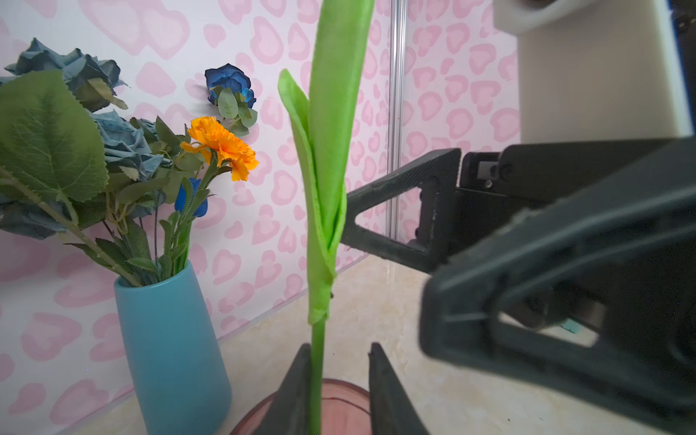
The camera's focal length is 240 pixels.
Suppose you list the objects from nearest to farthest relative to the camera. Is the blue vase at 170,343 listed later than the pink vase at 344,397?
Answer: yes
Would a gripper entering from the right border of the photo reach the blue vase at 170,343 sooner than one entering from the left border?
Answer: no
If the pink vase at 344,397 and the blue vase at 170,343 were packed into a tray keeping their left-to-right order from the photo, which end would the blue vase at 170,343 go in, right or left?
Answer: left
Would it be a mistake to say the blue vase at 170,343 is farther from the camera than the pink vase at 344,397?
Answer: no
